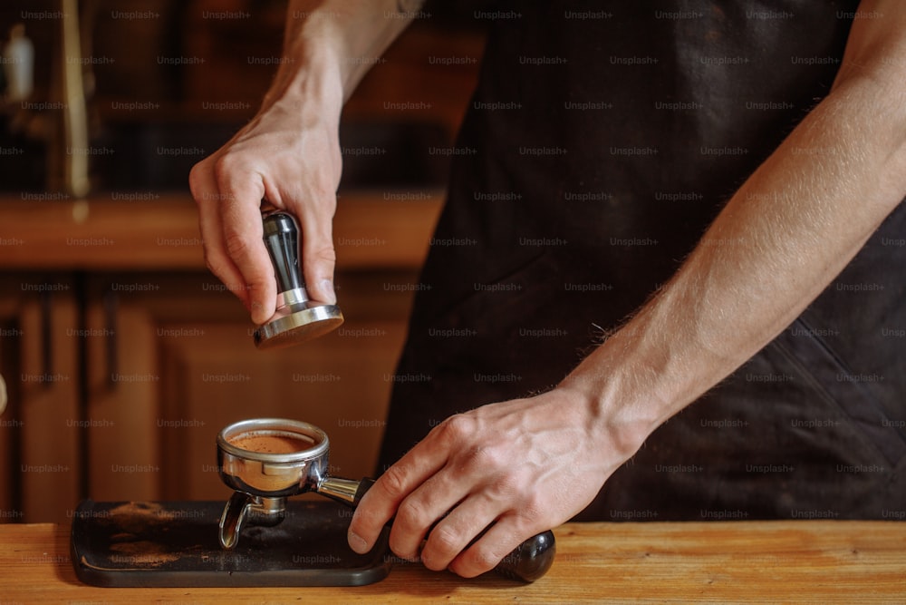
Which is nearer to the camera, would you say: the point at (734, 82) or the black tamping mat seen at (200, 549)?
I'd say the black tamping mat seen at (200, 549).

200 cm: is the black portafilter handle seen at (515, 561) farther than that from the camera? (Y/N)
N.

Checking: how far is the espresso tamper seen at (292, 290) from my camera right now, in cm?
Close to 94.5 cm.

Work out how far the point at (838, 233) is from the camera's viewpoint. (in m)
Roughly 0.906 m from the viewpoint.

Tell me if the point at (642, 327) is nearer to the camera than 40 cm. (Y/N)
N.

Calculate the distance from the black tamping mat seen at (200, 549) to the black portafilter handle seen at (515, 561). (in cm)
My estimate is 19.5 cm.

